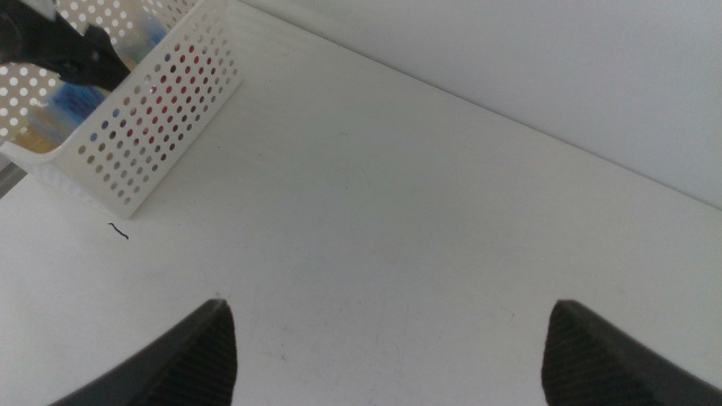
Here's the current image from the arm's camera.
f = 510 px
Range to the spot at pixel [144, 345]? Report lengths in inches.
Approx. 19.3 inches

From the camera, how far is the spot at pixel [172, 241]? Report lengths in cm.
Approx. 54.3 centimeters

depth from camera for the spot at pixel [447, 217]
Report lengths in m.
Approx. 0.542 meters

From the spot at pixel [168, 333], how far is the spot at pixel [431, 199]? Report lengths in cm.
Approx. 47.0 centimeters

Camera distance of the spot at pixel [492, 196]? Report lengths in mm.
Approx. 552 millimeters

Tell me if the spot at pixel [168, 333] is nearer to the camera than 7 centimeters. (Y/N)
N

